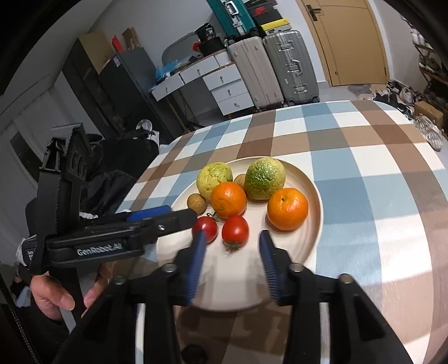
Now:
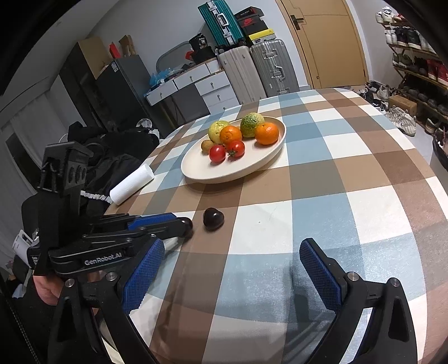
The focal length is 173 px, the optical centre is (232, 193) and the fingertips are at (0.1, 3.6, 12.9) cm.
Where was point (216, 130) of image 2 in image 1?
[206, 184]
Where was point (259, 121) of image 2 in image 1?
[275, 180]
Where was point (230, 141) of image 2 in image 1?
[225, 216]
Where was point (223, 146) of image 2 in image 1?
[215, 221]
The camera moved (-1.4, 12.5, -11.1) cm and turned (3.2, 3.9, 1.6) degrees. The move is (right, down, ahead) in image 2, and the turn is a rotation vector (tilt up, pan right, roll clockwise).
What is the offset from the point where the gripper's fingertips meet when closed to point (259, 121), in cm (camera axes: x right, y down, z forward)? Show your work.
Match in image 1: (275, 180)
Lens distortion: too large to triangulate
Depth ≈ 29.0 cm
Right of the camera ≈ 4.9 cm
Down from the camera ≈ -13.2 cm
From the fingertips = (right, down, depth) - fingertips = (4.9, -13.2, 29.0) - (0.1, 3.6, 12.9) = (4.8, -16.8, 16.1) cm
Would the fingertips close on that exact spot? no
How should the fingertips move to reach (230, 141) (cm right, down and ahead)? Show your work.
Match in image 1: (225, 216)
Lens distortion: small
With the camera's turn undone = (225, 216) rotated by (-3.2, -3.9, -1.6) degrees = (214, 226)
Parallax in y = 226 - 141 = 85 px
Pixels from centre = 226 - 193 = 33 px
Depth = (focal length · move down - pixels from centre · move ahead) / parallax = (173 · 12.5 - 33 · (-11.1)) / 85 = (2162.5 - (-366.3)) / 85 = 2528.8 / 85 = 29.8 cm
Right of the camera ≈ -0.4 cm
Down from the camera ≈ -9.3 cm
From the fingertips = (right, down, depth) - fingertips = (-0.4, -9.3, 29.8) - (0.1, 3.6, 12.9) = (-0.5, -12.9, 16.9) cm
Would the fingertips close on that exact spot? no
